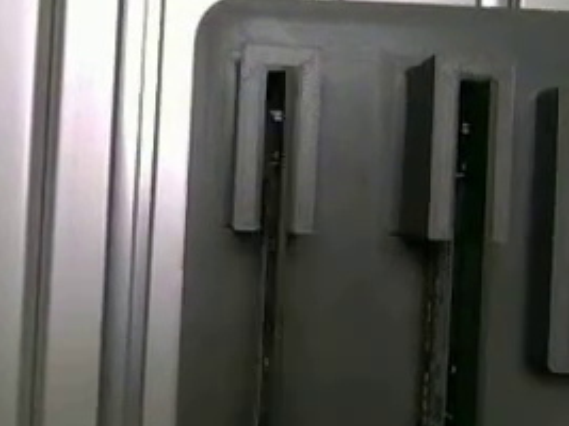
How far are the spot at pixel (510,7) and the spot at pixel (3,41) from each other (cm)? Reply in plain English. The segment joining the spot at pixel (510,7) and the spot at pixel (3,41) has a length of 11.4 centimeters.
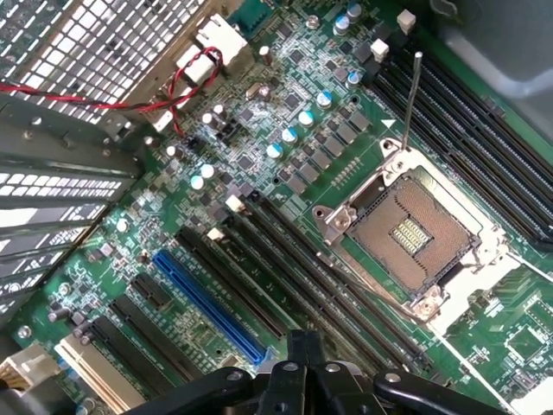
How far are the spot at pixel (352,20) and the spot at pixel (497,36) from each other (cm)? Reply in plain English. The segment joining the spot at pixel (352,20) and the spot at pixel (497,36) has a length of 7.5 centimeters.
